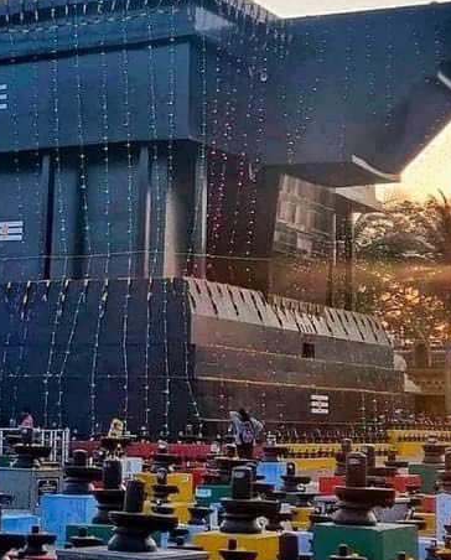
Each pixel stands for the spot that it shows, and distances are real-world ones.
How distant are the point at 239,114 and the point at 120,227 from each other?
5.32 m

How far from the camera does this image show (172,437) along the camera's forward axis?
30.3 m

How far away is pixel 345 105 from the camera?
40270 mm

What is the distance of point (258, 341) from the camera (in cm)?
3718

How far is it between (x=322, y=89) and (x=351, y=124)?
4.83 ft

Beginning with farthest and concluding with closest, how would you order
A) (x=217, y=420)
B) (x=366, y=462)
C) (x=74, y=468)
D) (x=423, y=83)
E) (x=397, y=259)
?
(x=397, y=259) → (x=423, y=83) → (x=217, y=420) → (x=74, y=468) → (x=366, y=462)

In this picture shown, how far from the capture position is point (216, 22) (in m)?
37.5

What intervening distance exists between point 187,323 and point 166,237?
5.84m

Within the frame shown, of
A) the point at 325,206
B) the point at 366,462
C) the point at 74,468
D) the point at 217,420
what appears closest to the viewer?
the point at 366,462

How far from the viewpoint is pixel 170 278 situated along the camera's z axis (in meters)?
36.0

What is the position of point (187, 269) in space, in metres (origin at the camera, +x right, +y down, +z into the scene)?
(-1.22, -0.34, 39.54)

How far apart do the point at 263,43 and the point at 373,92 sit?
12.7 feet

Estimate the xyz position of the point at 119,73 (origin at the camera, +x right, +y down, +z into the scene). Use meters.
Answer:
(-3.33, -6.48, 38.54)

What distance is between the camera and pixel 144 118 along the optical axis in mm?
38146

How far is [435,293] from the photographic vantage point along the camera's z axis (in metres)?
60.8

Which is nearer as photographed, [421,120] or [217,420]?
[217,420]

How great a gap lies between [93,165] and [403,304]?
85.5 ft

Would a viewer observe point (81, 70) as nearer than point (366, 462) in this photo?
No

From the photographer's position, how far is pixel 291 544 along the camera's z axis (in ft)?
25.8

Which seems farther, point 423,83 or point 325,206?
point 325,206

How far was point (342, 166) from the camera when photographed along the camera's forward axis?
136 ft

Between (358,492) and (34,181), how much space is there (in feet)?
109

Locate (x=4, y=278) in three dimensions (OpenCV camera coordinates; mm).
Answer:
(-7511, -65, 41581)
